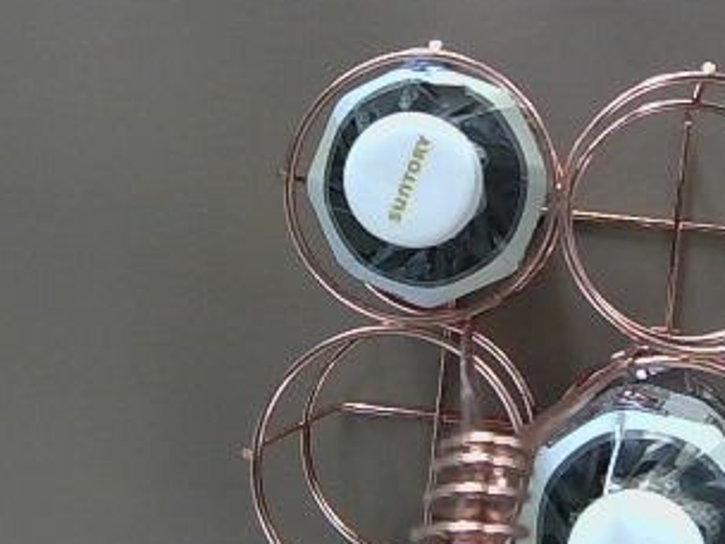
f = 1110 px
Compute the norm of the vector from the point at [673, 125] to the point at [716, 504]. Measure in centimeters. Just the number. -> 21.5
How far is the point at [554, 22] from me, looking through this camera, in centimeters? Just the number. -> 45.0
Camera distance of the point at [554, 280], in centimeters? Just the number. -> 45.1
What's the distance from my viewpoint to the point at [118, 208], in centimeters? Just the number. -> 49.1
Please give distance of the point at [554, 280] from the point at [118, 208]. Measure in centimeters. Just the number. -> 19.0
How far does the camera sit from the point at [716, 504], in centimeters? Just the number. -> 26.2
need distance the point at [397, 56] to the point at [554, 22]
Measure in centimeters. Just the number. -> 6.7
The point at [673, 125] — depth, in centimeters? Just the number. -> 43.9
